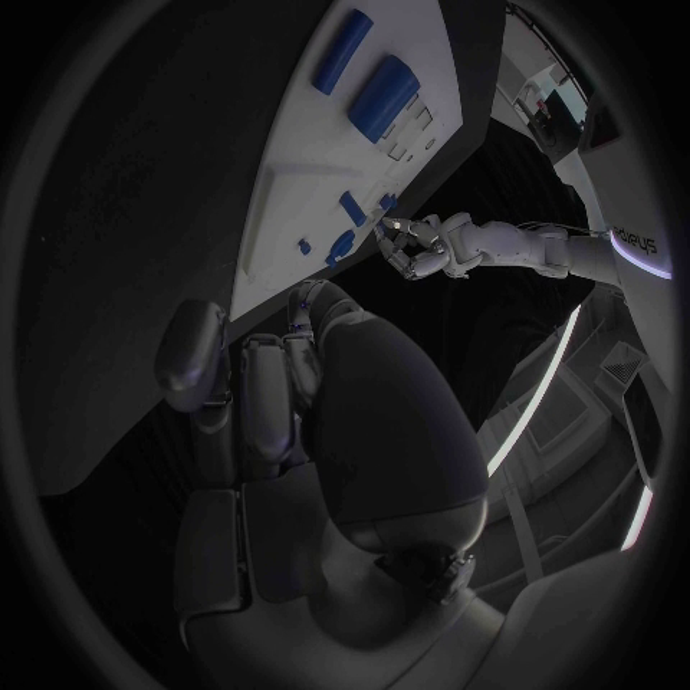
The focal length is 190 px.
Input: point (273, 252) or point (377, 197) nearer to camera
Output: point (273, 252)
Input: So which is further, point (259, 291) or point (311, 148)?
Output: point (259, 291)
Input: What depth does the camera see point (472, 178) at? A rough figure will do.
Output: approximately 85 cm
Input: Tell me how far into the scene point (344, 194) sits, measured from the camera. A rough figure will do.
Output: approximately 21 cm
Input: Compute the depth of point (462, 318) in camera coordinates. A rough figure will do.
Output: approximately 89 cm
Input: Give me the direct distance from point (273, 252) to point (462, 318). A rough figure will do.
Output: approximately 100 cm
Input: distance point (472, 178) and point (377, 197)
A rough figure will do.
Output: approximately 110 cm
